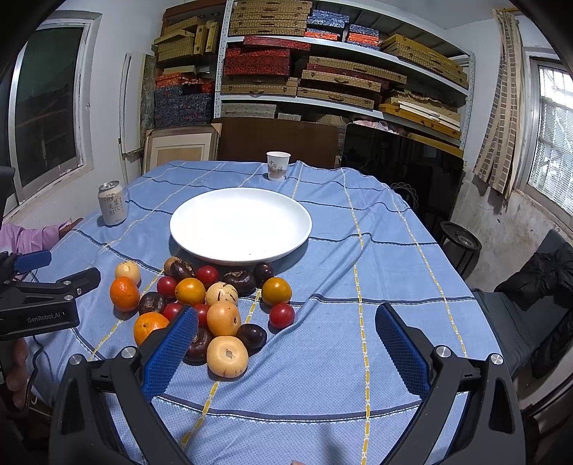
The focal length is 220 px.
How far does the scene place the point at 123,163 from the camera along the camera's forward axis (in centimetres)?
123.9

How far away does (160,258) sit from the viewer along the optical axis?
323 mm

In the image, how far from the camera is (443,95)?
1206mm

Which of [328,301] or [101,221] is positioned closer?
[328,301]

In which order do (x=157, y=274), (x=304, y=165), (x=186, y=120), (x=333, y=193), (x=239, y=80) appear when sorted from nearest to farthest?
1. (x=157, y=274)
2. (x=333, y=193)
3. (x=304, y=165)
4. (x=239, y=80)
5. (x=186, y=120)

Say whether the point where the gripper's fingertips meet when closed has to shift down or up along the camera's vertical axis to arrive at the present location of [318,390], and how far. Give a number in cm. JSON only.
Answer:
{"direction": "down", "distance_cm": 11.0}

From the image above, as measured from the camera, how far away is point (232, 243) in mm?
368

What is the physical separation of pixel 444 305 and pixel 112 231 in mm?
642

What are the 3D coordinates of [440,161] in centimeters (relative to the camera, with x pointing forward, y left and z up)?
(125.2, -111.6, 60.8)

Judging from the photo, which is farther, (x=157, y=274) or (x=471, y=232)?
(x=471, y=232)

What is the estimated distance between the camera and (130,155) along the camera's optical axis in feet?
4.224

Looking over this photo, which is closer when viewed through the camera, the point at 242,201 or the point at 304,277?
the point at 304,277

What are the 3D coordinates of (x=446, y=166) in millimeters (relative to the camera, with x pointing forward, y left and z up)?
(1265, -1190, 579)

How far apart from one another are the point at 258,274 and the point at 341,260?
144mm

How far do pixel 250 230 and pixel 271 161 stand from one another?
12.51 inches

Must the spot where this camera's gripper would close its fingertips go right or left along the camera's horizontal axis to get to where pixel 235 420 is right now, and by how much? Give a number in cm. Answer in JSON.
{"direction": "left", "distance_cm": 4.8}

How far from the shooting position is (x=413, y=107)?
1132 millimetres

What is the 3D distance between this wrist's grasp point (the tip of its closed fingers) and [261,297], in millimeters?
149

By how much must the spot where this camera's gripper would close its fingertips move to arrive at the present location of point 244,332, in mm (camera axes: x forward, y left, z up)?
(80, 45, -54)

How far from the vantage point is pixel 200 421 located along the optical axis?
138mm

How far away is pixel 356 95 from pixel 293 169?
0.983m

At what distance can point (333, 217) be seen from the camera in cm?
49.9

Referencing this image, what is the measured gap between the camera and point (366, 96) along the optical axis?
1207 millimetres

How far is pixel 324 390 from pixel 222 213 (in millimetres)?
379

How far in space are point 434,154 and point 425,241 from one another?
49.91 inches

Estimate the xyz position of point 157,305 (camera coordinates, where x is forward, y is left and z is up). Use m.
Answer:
(0.225, 0.156, -0.074)

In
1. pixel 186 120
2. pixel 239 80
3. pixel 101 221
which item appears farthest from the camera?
pixel 186 120
